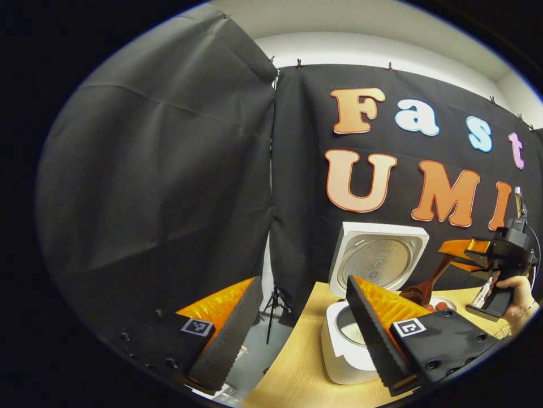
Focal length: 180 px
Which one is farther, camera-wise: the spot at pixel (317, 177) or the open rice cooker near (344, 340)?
the spot at pixel (317, 177)
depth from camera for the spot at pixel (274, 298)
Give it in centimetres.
~107.3 centimetres
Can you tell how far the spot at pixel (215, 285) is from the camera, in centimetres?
~62.3 centimetres
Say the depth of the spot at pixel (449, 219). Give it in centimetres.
~53.0 centimetres
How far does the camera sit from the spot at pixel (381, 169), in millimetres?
~688 millimetres
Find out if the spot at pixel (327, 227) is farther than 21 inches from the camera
yes
